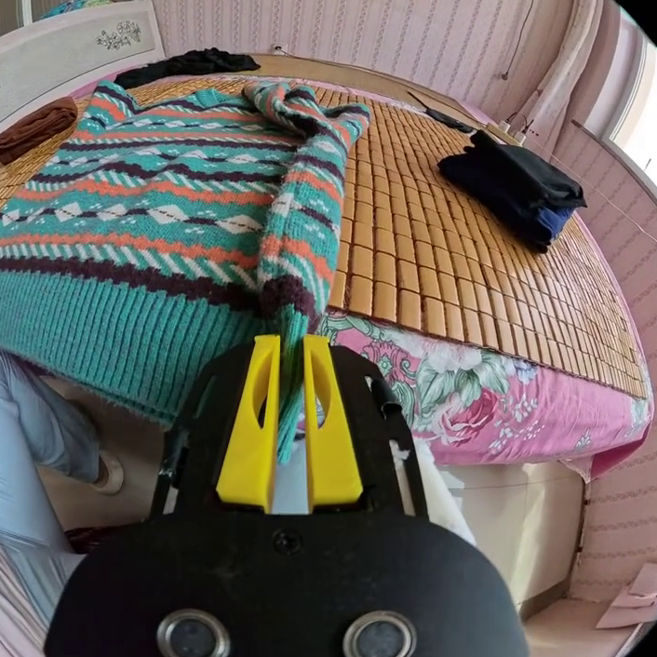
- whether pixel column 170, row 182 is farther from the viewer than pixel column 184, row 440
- Yes.
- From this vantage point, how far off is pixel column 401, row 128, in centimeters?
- 55.0 cm.
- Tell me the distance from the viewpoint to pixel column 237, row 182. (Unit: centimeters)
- 25.3 cm.
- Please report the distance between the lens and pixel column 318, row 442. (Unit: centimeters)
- 7.0 cm.
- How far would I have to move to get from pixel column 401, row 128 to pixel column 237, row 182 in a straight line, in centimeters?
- 54.4 cm.
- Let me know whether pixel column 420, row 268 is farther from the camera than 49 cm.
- No.
